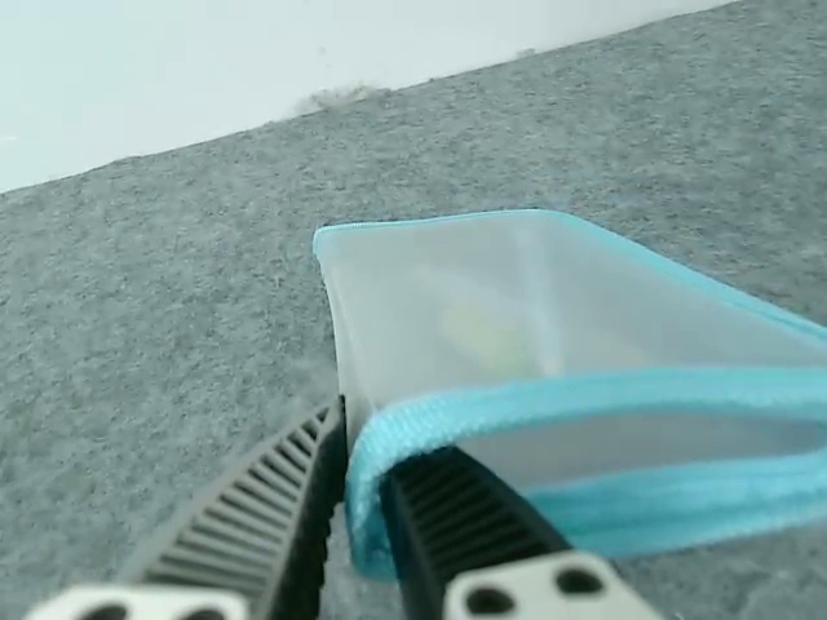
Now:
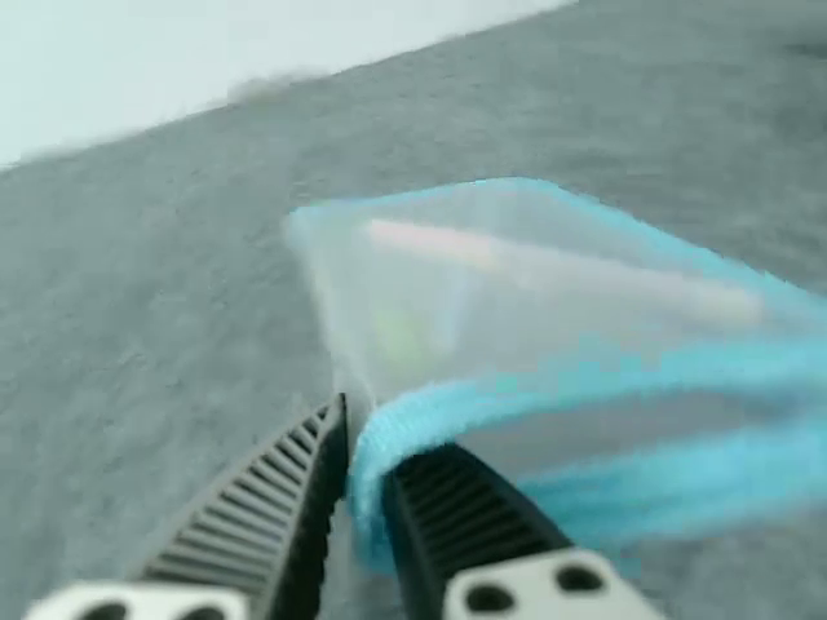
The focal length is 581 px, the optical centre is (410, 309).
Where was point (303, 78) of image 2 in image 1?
[374, 90]
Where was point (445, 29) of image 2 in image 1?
[521, 44]
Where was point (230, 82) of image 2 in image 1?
[303, 92]
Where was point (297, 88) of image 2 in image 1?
[368, 101]
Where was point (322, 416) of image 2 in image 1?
on the gripper
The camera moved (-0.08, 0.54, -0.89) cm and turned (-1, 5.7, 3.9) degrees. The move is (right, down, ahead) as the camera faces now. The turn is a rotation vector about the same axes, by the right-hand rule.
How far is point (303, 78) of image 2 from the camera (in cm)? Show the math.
Same point in image 1: (374, 90)
Lens distortion: small
Without the rotation = (374, 90) rotated by (1, -5.7, -3.9) degrees = (299, 81)
Shift in x = 299 - 303 = -4 px, too small to triangulate
Depth: about 39.7 cm
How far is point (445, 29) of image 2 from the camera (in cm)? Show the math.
Same point in image 1: (521, 44)
Lens distortion: small
Without the rotation = (521, 44) rotated by (1, -5.7, -3.9) degrees = (444, 30)
Shift in x = 444 - 445 = -1 px, too small to triangulate
Depth: about 41.9 cm
